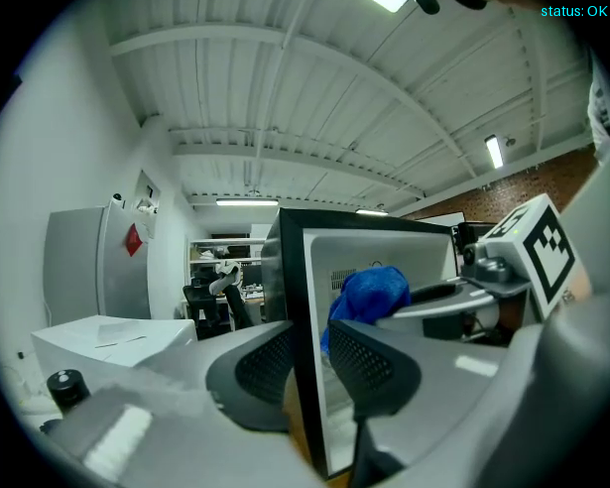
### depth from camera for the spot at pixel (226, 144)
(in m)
1.81

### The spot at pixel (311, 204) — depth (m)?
3.93

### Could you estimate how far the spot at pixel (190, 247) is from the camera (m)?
2.84

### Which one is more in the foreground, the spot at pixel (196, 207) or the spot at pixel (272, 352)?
spot at pixel (272, 352)

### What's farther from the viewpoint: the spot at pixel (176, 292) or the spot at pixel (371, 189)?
spot at pixel (371, 189)

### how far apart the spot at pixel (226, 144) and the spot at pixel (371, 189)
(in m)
3.13

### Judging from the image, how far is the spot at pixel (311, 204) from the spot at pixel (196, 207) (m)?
3.05

